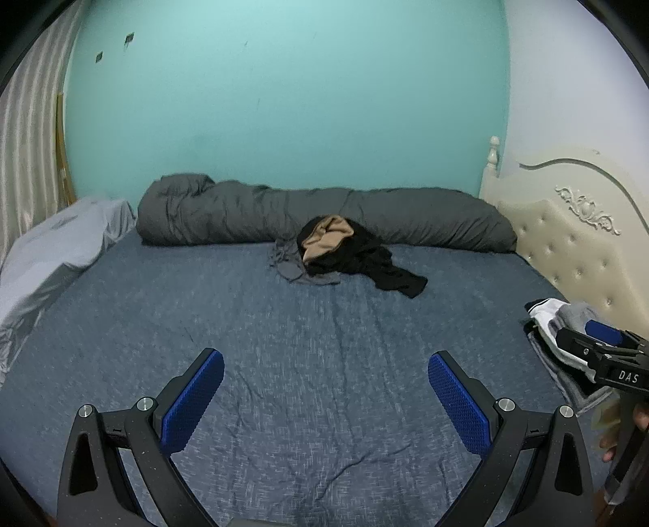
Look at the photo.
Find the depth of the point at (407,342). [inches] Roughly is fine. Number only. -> 23
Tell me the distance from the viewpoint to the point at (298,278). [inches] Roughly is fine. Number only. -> 30
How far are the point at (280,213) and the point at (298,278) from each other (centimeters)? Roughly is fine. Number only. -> 31
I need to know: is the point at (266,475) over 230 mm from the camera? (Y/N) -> Y
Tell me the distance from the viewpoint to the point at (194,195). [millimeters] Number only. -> 914
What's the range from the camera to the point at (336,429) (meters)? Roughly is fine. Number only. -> 0.39
